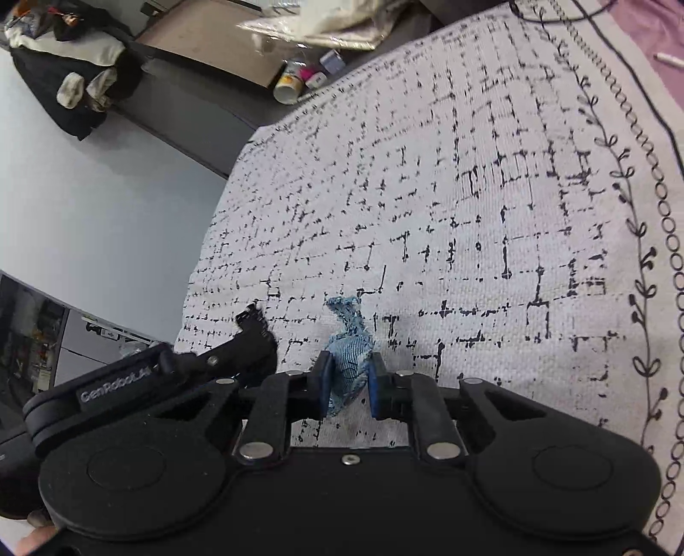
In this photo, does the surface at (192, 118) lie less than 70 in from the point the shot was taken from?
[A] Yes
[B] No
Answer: [A] Yes
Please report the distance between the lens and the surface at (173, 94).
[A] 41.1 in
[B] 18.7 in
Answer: [A] 41.1 in
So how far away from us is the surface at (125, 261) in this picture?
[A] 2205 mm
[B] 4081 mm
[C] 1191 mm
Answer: [C] 1191 mm
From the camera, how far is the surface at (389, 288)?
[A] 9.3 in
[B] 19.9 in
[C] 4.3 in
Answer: [A] 9.3 in
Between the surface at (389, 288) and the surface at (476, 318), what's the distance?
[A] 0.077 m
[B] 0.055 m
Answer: [A] 0.077 m
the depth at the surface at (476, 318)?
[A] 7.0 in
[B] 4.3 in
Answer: [A] 7.0 in
